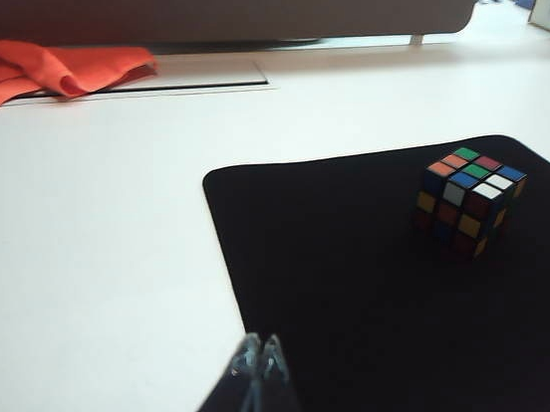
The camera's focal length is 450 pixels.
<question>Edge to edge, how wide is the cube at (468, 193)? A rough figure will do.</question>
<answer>78mm</answer>
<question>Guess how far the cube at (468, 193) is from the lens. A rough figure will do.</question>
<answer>334mm</answer>
